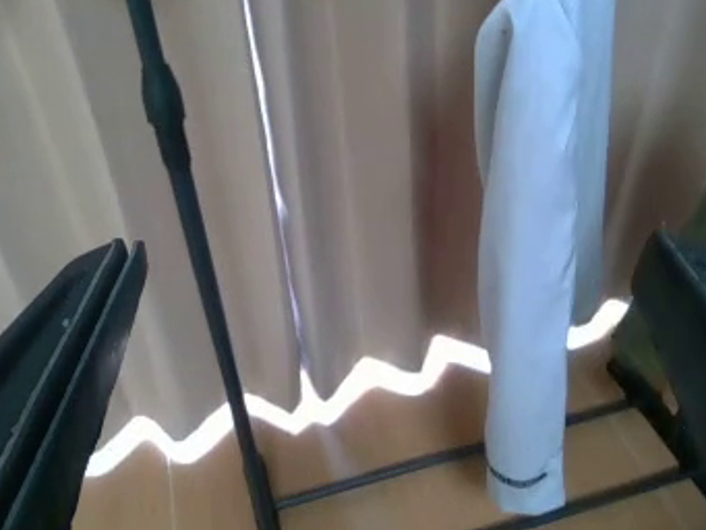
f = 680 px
which is nearer, the spot at pixel x=531, y=357 or the spot at pixel x=684, y=158
the spot at pixel x=531, y=357

Tell me the distance from the camera to the spot at pixel x=11, y=154.
88.2 centimetres

does the spot at pixel x=578, y=410 exceed 99 centimetres in distance from the camera
yes

Next: depth of the spot at pixel x=649, y=125 minus depth of the spot at pixel x=125, y=174.
25.8 centimetres

